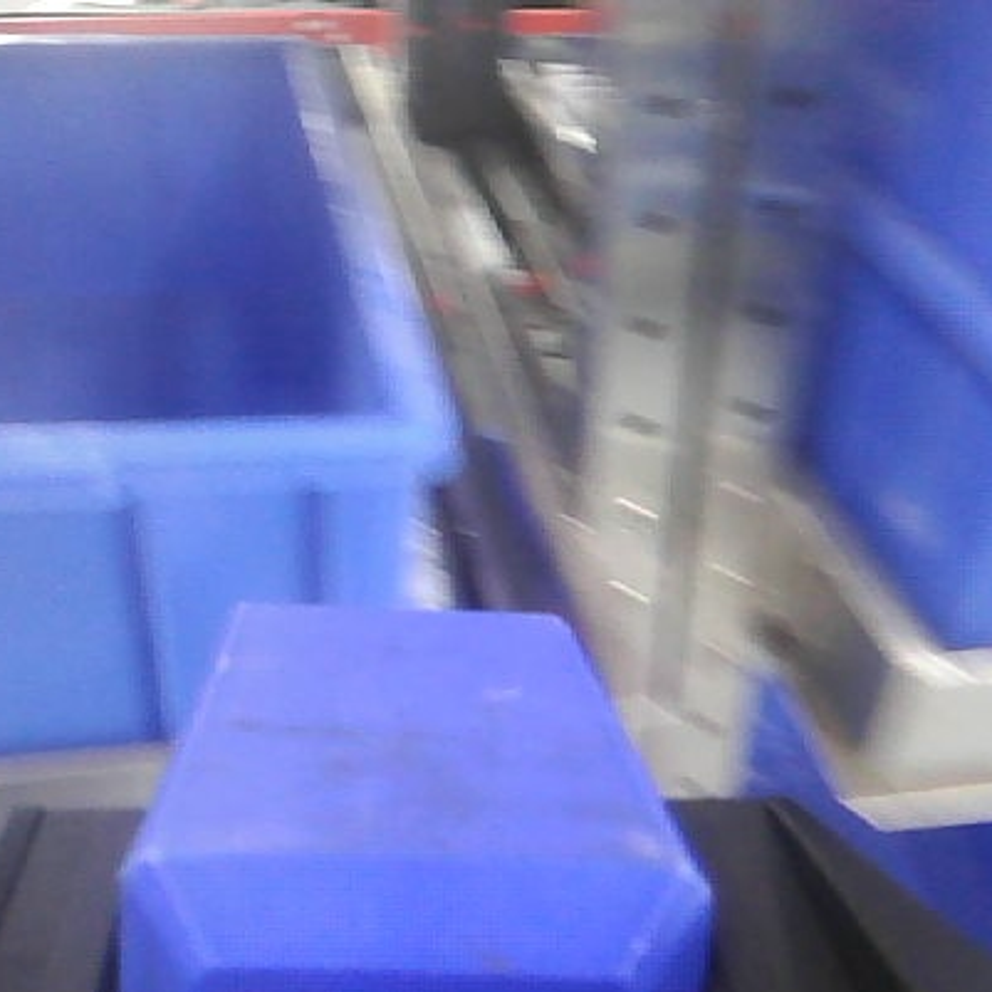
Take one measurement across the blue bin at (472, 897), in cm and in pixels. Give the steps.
True size ≈ 3.9 cm
Endpoints: (122, 897), (708, 897)
Size in pixels = 708 - 122 = 586 px
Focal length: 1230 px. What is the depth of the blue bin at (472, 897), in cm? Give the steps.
Distance from the camera = focal length * true size / size in pixels = 1230 * 3.9 / 586 = 8.2 cm
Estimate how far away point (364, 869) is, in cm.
8.1
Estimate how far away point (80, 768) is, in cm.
50.6
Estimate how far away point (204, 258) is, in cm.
84.7
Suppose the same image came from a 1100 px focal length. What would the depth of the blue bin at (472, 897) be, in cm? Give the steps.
Distance from the camera = focal length * true size / size in pixels = 1100 * 3.9 / 586 = 7.3 cm
